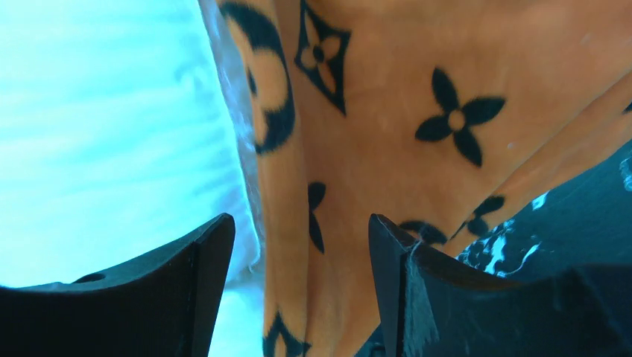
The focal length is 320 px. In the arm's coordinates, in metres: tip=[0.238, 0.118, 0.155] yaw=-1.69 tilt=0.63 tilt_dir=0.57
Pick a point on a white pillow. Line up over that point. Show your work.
White pillow: at (121, 174)
Going straight down, the gripper lands at: (308, 210)
Offset right in the image ~ -0.079 m
Offset up in the image ~ 0.020 m
Image right, in the arm's axes = (cos(yaw), sin(yaw)) = (cos(-1.69), sin(-1.69)) = (-0.119, -0.993)
Image up, in the arm's axes = (-sin(yaw), cos(yaw)) = (0.993, -0.119)
Move = offset right * image right + offset up * image up = -0.079 * (-0.119, -0.993) + 0.020 * (0.993, -0.119) = (0.029, 0.076) m
New position = tip + move = (0.238, 0.118) + (0.029, 0.076) = (0.267, 0.194) m
Length of the move = sqrt(0.029**2 + 0.076**2) = 0.081 m
Lined up already (within 0.02 m)? 0.081 >= 0.02, so no
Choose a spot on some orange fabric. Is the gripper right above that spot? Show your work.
Orange fabric: at (451, 105)
Going straight down, the gripper lands at: (308, 210)
Offset right in the image ~ 0.055 m
Offset up in the image ~ 0.042 m
Image right, in the arm's axes = (cos(yaw), sin(yaw)) = (cos(-1.69), sin(-1.69)) = (-0.119, -0.993)
Image up, in the arm's axes = (-sin(yaw), cos(yaw)) = (0.993, -0.119)
Move = offset right * image right + offset up * image up = 0.055 * (-0.119, -0.993) + 0.042 * (0.993, -0.119) = (0.035, -0.060) m
New position = tip + move = (0.238, 0.118) + (0.035, -0.060) = (0.273, 0.058) m
Length of the move = sqrt(0.035**2 + (-0.060)**2) = 0.069 m
Lined up (within 0.02 m)? 0.069 >= 0.02, so no
